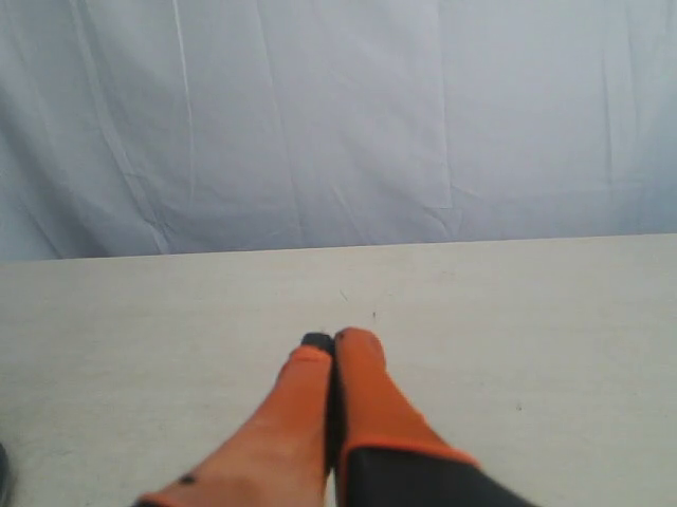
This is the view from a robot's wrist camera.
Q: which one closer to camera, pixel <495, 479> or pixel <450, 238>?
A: Pixel <495, 479>
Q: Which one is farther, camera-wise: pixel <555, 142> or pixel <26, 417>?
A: Pixel <555, 142>
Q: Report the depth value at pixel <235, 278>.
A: 67.2 centimetres
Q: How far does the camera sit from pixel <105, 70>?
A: 77.5 centimetres
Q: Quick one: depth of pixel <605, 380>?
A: 41.5 centimetres
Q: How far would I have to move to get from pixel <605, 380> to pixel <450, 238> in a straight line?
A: 41.4 centimetres
